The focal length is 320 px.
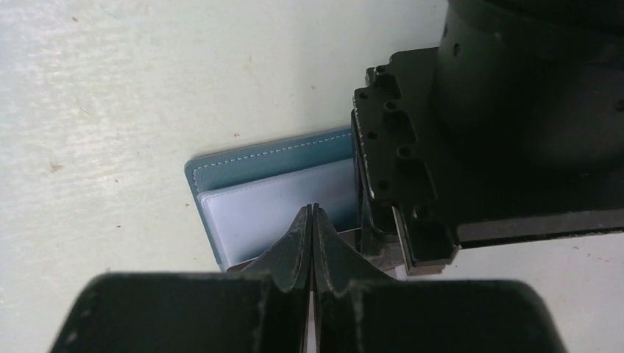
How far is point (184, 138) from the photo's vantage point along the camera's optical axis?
139 mm

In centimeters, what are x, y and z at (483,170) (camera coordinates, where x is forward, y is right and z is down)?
(8.4, 4.5, -0.2)

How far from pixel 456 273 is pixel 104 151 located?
0.223 metres

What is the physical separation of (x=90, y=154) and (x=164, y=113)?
36 millimetres

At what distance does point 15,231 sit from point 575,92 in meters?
0.204

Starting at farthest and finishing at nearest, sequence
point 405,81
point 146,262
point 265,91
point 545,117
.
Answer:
point 146,262
point 265,91
point 405,81
point 545,117

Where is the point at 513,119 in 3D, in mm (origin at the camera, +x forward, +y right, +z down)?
(74, 46, -13)

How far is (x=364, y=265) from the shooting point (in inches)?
3.14

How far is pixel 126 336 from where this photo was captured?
1.15 inches

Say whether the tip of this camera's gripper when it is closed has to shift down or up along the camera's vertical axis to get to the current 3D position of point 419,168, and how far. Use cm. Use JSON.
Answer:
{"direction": "up", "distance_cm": 1.9}

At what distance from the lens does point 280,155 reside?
15.1 cm

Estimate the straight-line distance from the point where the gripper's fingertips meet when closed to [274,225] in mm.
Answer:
25

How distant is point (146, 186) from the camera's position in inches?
5.69

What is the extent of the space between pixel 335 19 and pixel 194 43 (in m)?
0.058

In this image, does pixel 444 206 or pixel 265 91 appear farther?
pixel 265 91

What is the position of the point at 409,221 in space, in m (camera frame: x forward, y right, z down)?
(0.084, 0.025, 0.012)

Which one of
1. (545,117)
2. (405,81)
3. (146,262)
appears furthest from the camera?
(146,262)

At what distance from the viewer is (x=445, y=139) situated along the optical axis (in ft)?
0.307

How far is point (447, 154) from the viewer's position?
9.0 cm

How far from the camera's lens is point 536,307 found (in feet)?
0.102

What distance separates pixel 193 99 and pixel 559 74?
0.123 meters

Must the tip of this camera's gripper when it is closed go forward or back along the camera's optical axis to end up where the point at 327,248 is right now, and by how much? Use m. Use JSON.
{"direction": "back", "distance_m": 0.058}

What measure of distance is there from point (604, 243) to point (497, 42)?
0.275m

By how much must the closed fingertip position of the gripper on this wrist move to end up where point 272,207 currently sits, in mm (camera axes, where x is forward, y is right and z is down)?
(8, -19, -1)

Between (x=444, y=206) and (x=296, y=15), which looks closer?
(x=444, y=206)

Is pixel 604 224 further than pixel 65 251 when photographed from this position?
No

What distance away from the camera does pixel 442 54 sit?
87mm
